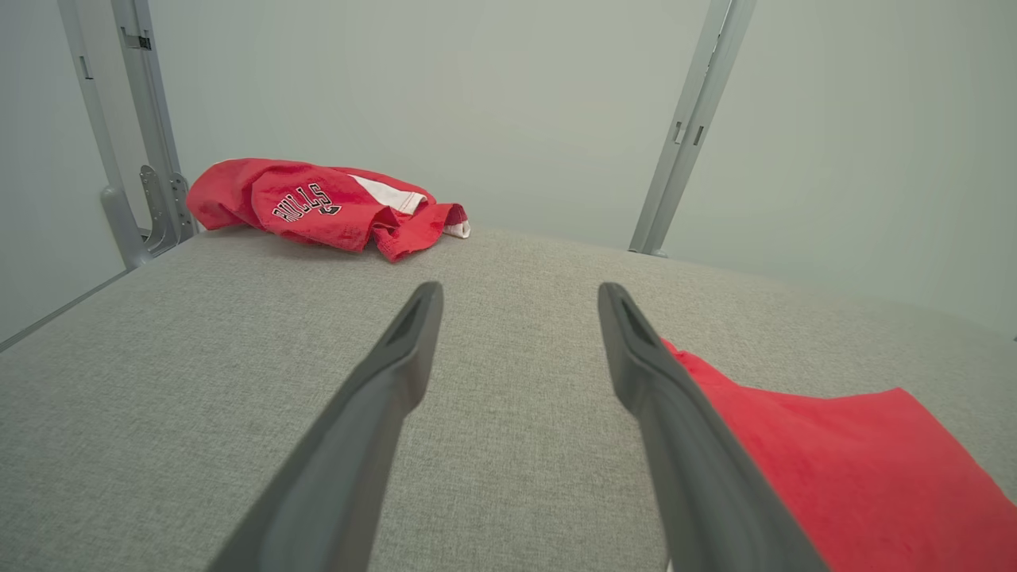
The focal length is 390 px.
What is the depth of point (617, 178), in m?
0.723
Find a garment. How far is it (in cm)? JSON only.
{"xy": [337, 207], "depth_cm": 34.9}
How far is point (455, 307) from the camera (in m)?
0.303
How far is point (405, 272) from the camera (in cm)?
33.5
